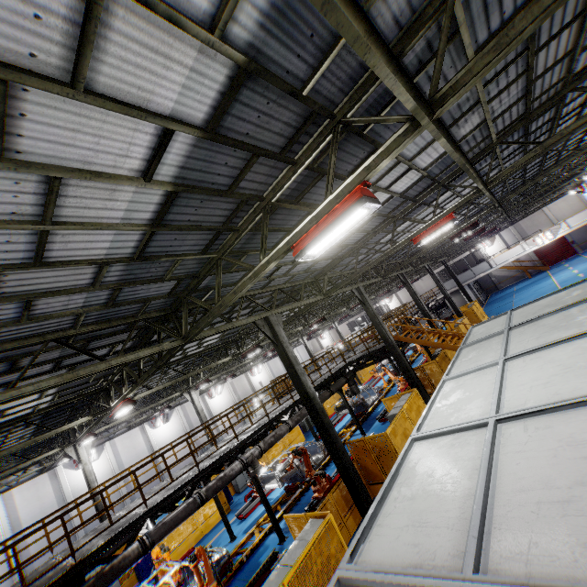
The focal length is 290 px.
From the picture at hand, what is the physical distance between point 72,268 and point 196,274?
2793mm

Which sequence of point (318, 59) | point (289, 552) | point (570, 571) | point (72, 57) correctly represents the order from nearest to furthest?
1. point (570, 571)
2. point (72, 57)
3. point (318, 59)
4. point (289, 552)

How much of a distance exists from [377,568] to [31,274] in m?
5.68

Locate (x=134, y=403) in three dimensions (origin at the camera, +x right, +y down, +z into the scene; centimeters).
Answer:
(-653, 450, 1204)

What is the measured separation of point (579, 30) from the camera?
597 centimetres

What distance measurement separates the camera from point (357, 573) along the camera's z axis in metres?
2.22

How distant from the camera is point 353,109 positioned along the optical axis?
4.48 meters

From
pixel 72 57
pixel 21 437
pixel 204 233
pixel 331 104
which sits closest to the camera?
pixel 72 57

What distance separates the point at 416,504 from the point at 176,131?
4707mm

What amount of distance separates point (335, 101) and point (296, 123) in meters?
0.66

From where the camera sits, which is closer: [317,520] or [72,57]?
[72,57]

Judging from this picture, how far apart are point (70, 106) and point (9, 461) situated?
25.5 meters

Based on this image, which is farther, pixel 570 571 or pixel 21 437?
pixel 21 437

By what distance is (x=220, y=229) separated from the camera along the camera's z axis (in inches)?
233

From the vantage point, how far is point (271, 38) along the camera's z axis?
310 cm

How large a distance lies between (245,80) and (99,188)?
2230 millimetres

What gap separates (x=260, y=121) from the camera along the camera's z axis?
402 centimetres

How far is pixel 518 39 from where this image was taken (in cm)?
322

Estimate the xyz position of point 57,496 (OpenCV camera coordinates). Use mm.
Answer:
(-21148, 18192, 26281)

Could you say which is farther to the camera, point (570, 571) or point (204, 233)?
point (204, 233)

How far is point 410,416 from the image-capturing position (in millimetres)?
12477

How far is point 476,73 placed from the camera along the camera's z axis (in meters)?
3.44

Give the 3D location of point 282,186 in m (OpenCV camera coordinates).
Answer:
(-0.21, -1.97, 5.42)
